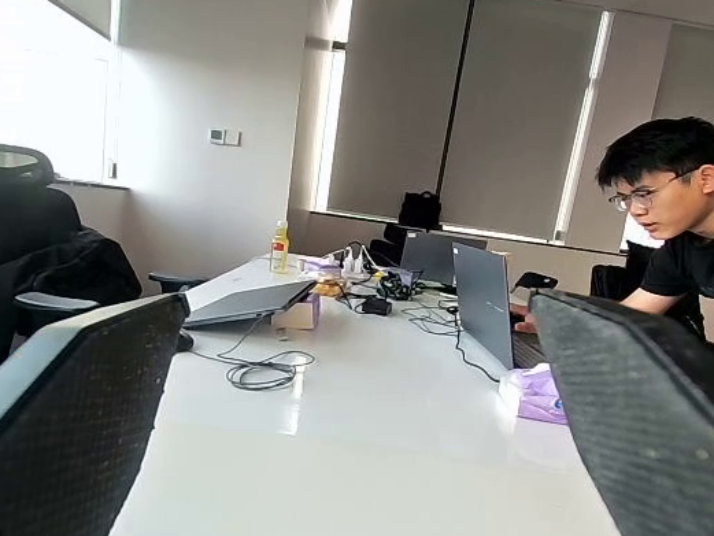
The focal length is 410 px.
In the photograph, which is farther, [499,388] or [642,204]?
[642,204]

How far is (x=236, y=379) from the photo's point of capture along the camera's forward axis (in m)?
0.60

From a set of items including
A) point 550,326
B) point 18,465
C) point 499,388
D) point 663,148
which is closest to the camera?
point 18,465

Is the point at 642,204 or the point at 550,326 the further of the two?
the point at 642,204

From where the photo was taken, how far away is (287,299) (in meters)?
0.81

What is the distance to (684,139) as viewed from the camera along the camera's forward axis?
87.9 cm

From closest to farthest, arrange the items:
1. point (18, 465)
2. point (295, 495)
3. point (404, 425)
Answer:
point (18, 465)
point (295, 495)
point (404, 425)

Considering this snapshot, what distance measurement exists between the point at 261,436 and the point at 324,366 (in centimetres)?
24.1

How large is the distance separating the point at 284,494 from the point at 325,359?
0.35m

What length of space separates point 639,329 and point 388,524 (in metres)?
0.37

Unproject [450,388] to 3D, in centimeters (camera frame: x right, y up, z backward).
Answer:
(15.4, -20.0, -69.1)

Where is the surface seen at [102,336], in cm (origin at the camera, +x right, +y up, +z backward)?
(-4.1, -1.1, -6.6)

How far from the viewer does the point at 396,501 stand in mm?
396

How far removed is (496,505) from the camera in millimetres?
413

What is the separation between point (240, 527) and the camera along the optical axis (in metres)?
0.34

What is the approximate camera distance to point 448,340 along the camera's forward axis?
0.95 meters

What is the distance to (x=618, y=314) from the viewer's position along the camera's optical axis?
0.229 ft

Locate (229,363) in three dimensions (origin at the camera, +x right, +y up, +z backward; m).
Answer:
(-0.203, -0.153, -0.654)

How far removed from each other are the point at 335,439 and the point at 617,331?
463 millimetres

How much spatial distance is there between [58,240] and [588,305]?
169.6cm

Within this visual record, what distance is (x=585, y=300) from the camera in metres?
0.08

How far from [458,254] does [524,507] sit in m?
0.67

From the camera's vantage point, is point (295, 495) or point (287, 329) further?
point (287, 329)
